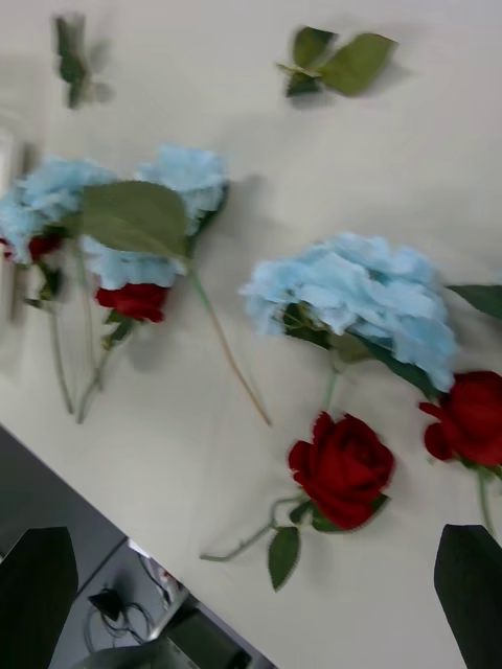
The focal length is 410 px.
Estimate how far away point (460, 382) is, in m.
0.303
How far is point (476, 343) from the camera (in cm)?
32.0
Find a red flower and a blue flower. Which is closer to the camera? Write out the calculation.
Red flower: pixel (340, 464), depth ~ 32.1 cm
Blue flower: pixel (357, 297), depth ~ 27.8 cm
Depths: 27.8 < 32.1
Answer: blue flower
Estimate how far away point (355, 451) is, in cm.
32.2
